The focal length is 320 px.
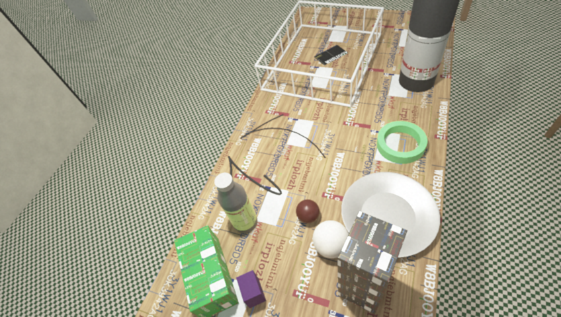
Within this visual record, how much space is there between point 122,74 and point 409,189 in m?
2.138

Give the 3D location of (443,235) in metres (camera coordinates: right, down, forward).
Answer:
(0.631, 0.298, 1.254)

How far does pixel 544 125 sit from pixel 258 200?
149.6 centimetres

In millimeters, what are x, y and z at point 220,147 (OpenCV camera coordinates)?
(-311, -57, 1684)

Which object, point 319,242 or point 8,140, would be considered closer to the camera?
point 319,242

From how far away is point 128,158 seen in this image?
5.691ft

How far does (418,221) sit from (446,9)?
421 mm

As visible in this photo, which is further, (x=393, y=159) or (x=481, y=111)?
(x=481, y=111)

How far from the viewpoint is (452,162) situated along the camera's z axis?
4.708 feet

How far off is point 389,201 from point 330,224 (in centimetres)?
15.2

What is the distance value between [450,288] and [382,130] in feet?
2.492

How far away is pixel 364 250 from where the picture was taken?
1.344 ft

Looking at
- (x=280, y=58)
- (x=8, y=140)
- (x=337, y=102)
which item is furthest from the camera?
(x=8, y=140)

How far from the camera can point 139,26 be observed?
8.356ft

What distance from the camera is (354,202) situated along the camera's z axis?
2.133 feet

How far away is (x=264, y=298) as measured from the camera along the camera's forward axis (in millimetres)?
560

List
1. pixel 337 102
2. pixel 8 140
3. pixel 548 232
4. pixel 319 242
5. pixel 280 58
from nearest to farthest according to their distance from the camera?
pixel 319 242, pixel 337 102, pixel 280 58, pixel 548 232, pixel 8 140

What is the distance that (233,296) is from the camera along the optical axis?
550 millimetres

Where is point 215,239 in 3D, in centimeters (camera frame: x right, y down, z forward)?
(-12.4, 15.4, 61.7)

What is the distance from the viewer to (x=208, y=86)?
6.541ft

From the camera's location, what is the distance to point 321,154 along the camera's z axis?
74.7 centimetres

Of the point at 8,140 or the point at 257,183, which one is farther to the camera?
the point at 8,140

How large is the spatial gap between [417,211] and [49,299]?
1483 millimetres
